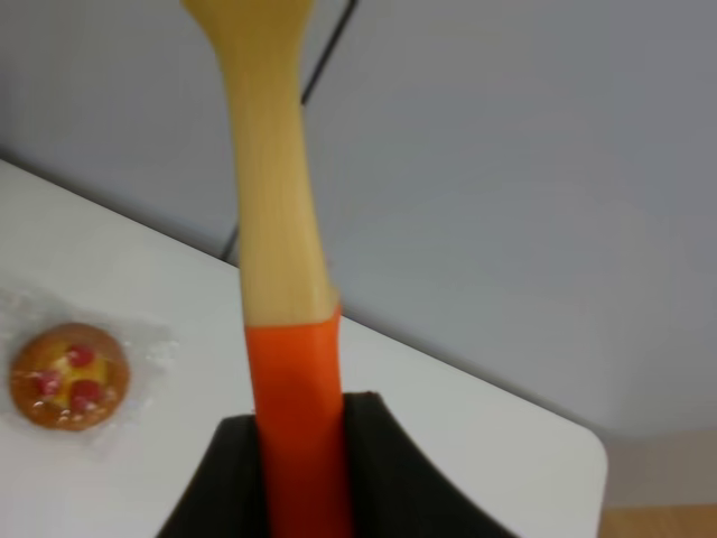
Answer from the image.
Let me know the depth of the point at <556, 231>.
around 40 cm

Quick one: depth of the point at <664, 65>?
around 29 cm

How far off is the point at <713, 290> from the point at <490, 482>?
around 21 cm

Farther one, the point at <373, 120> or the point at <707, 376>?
the point at <707, 376>

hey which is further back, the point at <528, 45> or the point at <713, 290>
the point at <713, 290>

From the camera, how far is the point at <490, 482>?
around 50 cm

